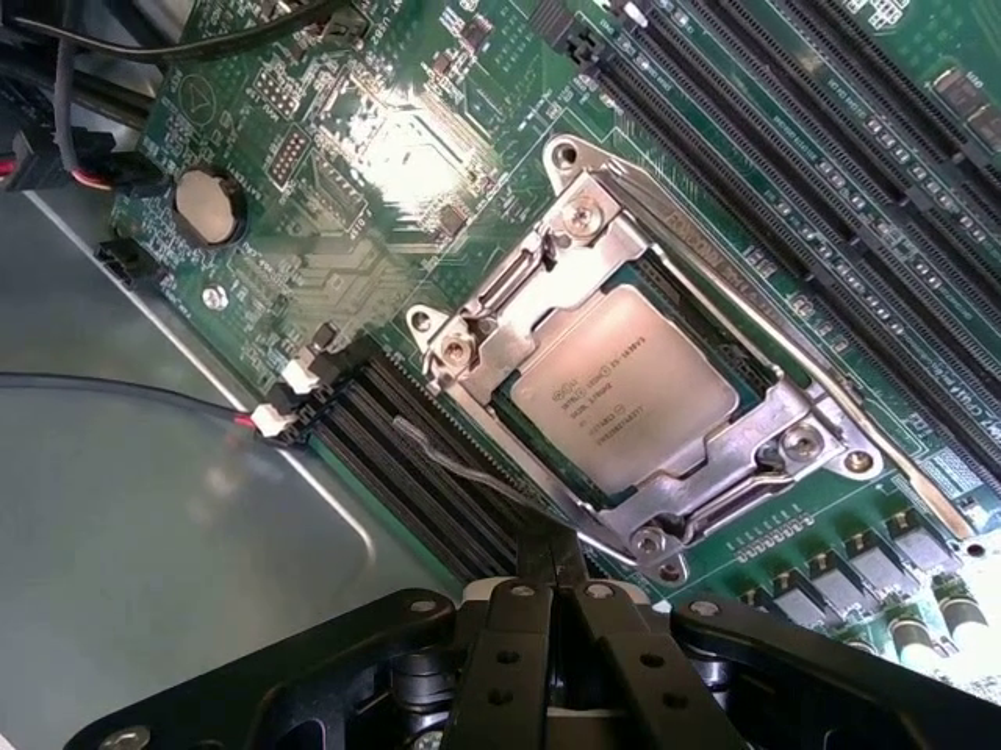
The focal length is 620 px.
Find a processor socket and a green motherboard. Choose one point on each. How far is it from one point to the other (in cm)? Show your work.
Processor socket: at (617, 386), depth ≈ 14.5 cm
Green motherboard: at (380, 149), depth ≈ 15.3 cm
Difference across the image ≈ 8.2 cm
Depth difference = 15.3 − 14.5 = 0.8 cm
Total distance = √(difference across the image² + depth difference²) = √(8.2² + 0.8²) = 8.2 cm
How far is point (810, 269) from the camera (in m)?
0.122
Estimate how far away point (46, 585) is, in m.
0.131
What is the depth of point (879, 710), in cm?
7.6
